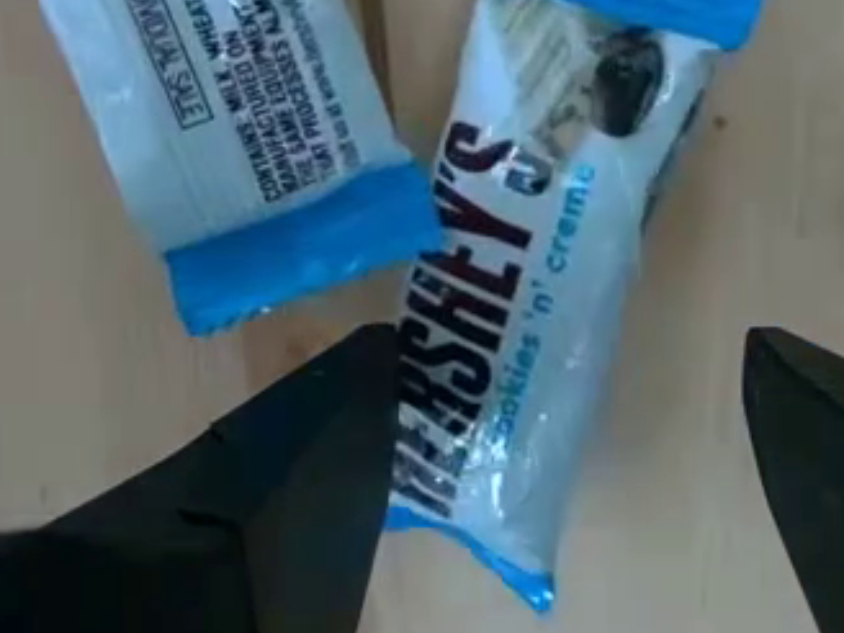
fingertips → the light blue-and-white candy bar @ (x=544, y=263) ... 0.7 in
